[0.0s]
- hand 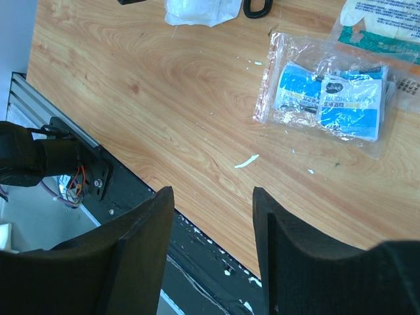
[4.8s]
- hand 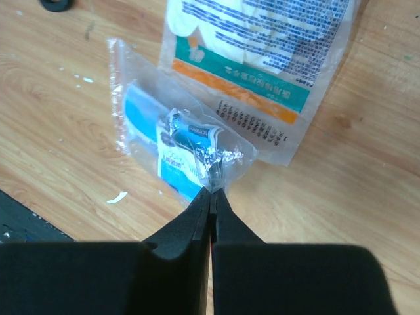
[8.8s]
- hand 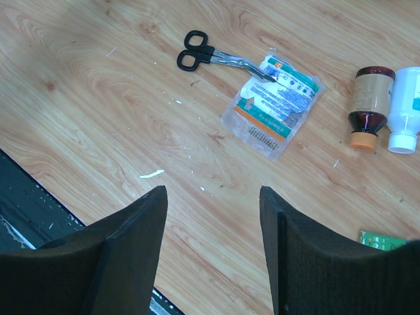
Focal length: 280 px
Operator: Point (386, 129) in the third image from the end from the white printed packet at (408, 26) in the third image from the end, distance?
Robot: 8.1 cm
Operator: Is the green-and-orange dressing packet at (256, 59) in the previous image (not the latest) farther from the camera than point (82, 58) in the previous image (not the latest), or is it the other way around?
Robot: point (82, 58) in the previous image (not the latest)
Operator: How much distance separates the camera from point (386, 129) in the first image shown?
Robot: 23.1 cm
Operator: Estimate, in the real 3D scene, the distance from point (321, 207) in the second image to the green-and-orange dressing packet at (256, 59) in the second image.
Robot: 9.6 cm
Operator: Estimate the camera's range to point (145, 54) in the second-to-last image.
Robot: 17.8 cm
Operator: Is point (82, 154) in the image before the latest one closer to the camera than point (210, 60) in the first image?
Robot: yes
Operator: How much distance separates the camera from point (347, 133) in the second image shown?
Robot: 14.3 cm
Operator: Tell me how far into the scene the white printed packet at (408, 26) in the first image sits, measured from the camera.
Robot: 21.0 cm
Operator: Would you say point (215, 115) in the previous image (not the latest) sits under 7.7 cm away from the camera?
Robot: no
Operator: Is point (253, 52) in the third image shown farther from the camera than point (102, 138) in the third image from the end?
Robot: no
